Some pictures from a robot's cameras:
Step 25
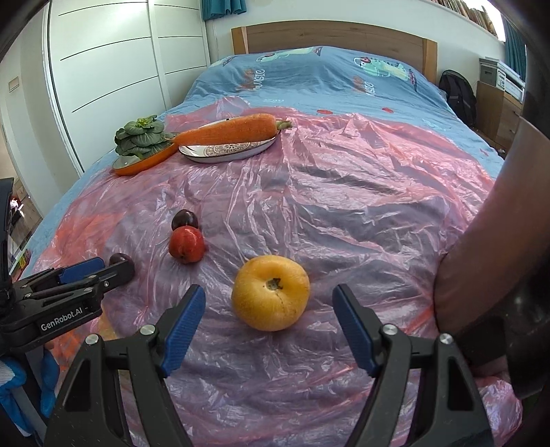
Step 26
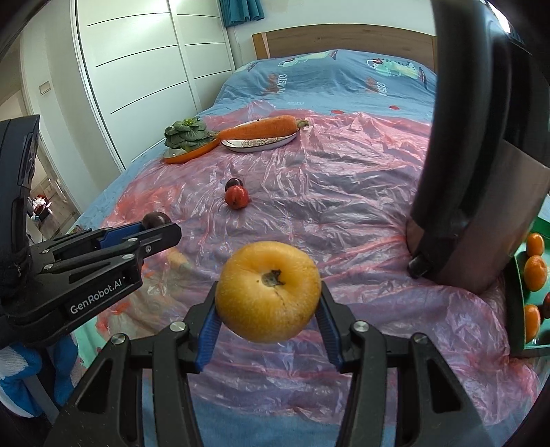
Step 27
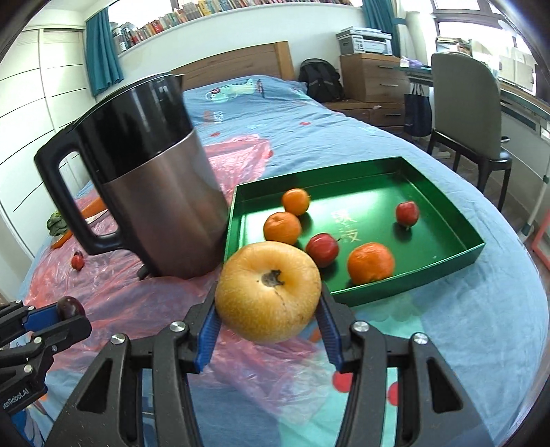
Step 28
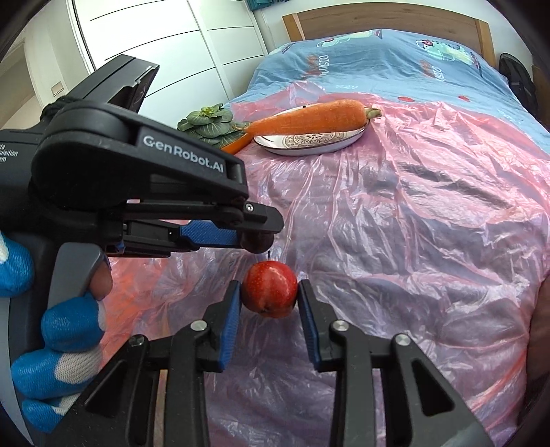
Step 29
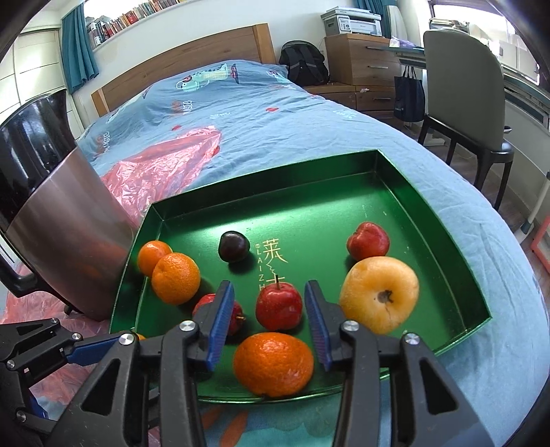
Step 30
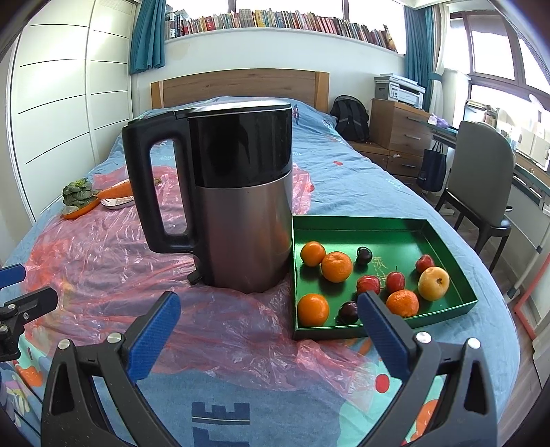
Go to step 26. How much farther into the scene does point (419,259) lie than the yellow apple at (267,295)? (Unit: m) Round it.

I'd say 0.08 meters.

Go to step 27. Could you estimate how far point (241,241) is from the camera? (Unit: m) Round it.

0.28 meters.

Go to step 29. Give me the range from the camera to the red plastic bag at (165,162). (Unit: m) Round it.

It's about 0.41 meters away.

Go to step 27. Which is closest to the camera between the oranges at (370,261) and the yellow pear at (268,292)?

Pretty sure it's the yellow pear.

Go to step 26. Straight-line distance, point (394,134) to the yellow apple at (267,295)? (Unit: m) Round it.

The distance is about 0.46 meters.

